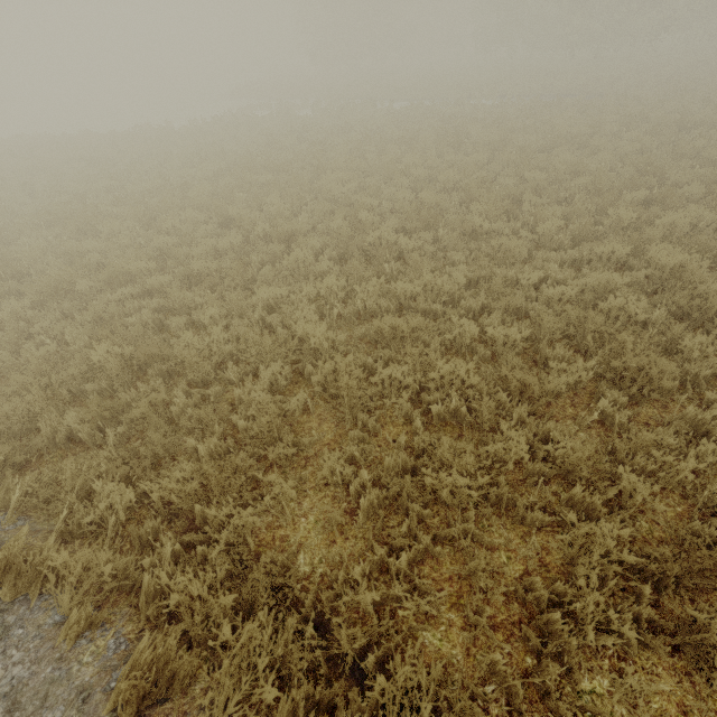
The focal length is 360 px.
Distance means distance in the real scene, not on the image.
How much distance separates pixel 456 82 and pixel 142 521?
34.7 meters

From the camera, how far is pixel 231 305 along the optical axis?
253 inches

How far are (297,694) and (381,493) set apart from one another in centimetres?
165

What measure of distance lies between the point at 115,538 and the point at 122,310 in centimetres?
449

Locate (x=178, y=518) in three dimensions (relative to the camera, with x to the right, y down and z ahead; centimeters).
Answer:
(-199, 177, 397)

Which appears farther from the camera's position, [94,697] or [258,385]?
[258,385]

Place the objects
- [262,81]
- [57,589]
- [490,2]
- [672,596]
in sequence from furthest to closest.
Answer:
[262,81] → [490,2] → [57,589] → [672,596]

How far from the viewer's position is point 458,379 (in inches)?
182

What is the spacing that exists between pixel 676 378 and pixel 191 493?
5.97 meters

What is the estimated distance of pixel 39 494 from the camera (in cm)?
379

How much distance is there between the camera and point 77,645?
281cm

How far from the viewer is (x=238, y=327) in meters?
6.16

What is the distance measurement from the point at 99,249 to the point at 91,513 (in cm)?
790

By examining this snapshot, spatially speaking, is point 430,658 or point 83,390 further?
point 83,390

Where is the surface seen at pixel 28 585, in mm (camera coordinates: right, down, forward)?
(-2845, 1957, 3092)

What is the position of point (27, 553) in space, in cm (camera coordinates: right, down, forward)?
(-291, 172, 315)

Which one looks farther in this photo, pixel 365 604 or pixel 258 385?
pixel 258 385

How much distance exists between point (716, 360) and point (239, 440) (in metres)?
6.21

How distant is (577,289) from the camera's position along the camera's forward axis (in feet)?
19.2

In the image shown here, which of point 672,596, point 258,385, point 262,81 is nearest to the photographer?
point 672,596

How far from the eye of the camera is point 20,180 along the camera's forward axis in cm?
1397
